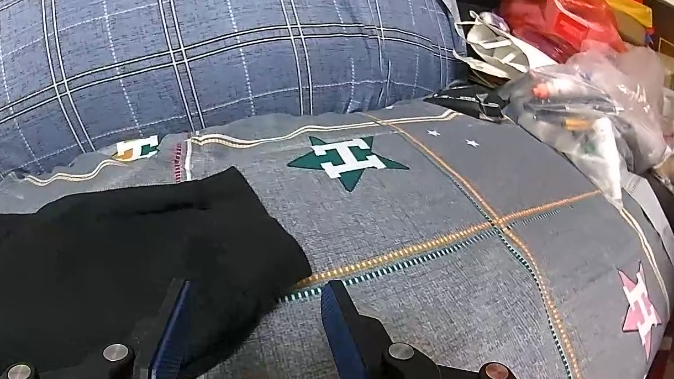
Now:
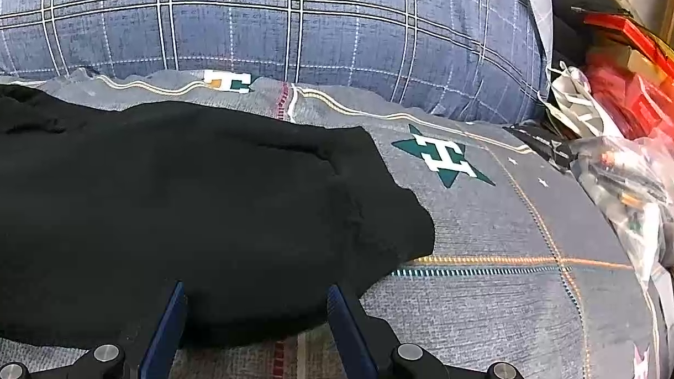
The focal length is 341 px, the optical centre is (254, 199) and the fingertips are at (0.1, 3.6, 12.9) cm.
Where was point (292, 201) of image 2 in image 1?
[169, 261]
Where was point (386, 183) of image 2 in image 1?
[256, 218]
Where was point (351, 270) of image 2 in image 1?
[234, 309]
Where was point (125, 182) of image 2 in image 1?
[40, 279]
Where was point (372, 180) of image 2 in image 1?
[242, 220]
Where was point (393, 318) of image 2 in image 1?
[291, 343]
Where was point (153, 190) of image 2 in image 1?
[65, 279]
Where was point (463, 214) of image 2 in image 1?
[368, 213]
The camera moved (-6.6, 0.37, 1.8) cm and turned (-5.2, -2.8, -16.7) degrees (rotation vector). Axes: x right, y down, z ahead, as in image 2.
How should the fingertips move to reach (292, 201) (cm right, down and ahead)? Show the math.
Same point in image 1: (169, 261)
Lens distortion: small
Corrected for the turn = (169, 261) rotated by (5.2, 2.8, 16.7) degrees = (178, 205)
Shift in x = 178 − 292 = -114 px
Pixels from centre = 178 − 254 = -76 px
Depth = (focal length × move right − pixels from centre × move ahead) / shift = (341 × (-6.6) − (-76) × 1.8) / (-114) = (-2250.6 − (-136.8)) / (-114) = -2113.8 / (-114) = 18.5 cm
Right of the camera = (x − centre x) × depth / focal length = (292 − 254) × 18.5 / 341 = 2.1 cm
Down from the camera = (y − centre y) × depth / focal length = (201 − 199) × 18.5 / 341 = 0.1 cm
From the fingertips = (right, down, depth) − fingertips = (2.1, 0.1, 18.5) − (0.1, 3.6, 12.9) = (2.0, -3.5, 5.6) cm
Between the fingers? no
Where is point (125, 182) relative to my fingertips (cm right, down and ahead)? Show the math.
Same point in image 1: (40, 279)
Lens distortion: too large to triangulate
Depth ≈ 17.5 cm
Right of the camera ≈ -7.0 cm
Down from the camera ≈ -0.9 cm
From the fingertips = (right, down, depth) − fingertips = (-7.0, -0.9, 17.5) − (0.1, 3.6, 12.9) = (-7.1, -4.5, 4.6) cm
Between the fingers? no
